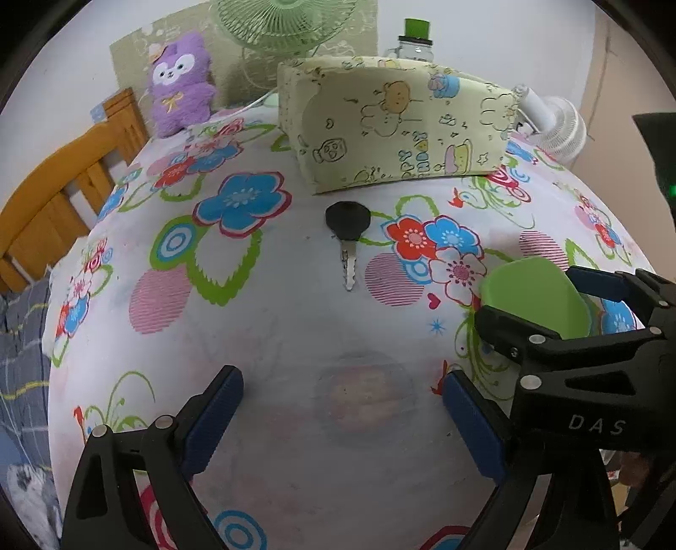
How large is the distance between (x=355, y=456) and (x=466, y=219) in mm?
176

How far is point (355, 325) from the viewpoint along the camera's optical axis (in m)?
0.133

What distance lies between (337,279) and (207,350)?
0.084 m

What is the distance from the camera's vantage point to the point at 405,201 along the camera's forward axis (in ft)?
0.615

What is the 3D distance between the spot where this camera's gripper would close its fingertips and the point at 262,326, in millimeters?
46

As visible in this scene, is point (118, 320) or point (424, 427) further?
point (118, 320)

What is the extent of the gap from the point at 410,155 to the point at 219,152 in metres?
0.232

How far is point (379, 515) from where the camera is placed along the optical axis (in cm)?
8.2

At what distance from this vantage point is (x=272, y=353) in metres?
0.125

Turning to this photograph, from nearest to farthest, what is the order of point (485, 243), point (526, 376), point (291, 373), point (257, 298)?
point (526, 376) → point (291, 373) → point (257, 298) → point (485, 243)

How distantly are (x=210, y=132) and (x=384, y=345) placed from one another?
1.361 feet

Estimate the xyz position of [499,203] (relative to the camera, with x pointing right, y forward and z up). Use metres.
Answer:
(0.142, 0.192, 0.083)

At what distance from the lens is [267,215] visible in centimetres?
18.2

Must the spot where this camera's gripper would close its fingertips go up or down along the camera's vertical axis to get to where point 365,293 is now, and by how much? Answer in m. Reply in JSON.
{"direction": "up", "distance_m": 0.036}

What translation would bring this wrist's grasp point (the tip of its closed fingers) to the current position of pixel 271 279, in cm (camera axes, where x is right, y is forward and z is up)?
(-4.1, 1.9, 4.5)

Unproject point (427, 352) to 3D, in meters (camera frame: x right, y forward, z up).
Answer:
(0.043, 0.123, -0.028)

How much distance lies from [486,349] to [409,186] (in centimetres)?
14.3

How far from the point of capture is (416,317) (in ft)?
0.441

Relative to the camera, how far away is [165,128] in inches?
13.04

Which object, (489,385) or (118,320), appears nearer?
(489,385)

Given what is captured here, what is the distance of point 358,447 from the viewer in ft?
0.329

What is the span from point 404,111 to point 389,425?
189mm

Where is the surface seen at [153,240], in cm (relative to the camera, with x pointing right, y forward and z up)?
(-16.2, 17.7, 4.8)

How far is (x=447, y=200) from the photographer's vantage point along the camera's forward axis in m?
0.189

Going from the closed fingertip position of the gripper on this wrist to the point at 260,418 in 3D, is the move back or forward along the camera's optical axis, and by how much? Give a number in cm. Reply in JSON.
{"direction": "back", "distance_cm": 2.3}

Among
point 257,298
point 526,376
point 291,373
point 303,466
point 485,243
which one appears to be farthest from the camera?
point 485,243

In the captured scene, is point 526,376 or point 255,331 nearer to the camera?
point 526,376
